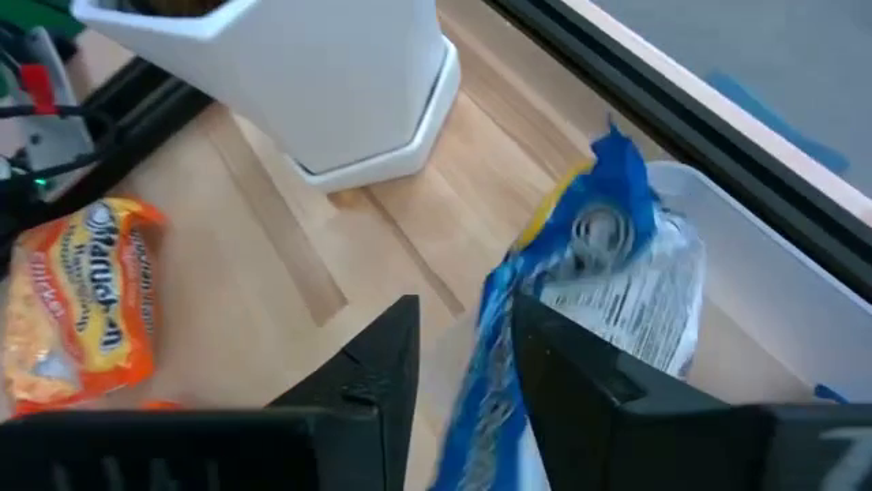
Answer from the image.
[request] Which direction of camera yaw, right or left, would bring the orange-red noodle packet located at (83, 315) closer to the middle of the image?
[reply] left
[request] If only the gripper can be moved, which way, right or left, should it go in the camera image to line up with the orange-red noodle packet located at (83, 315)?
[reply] left
